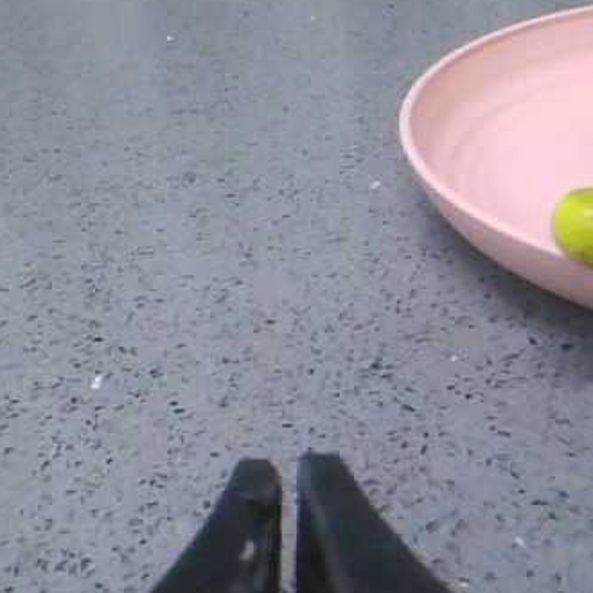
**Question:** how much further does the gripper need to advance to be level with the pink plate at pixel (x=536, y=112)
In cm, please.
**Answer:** 21.4

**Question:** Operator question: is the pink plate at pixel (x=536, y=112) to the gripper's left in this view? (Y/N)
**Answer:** N.

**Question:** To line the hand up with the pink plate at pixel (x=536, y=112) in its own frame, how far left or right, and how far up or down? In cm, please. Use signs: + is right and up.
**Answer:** [9.1, 2.8]

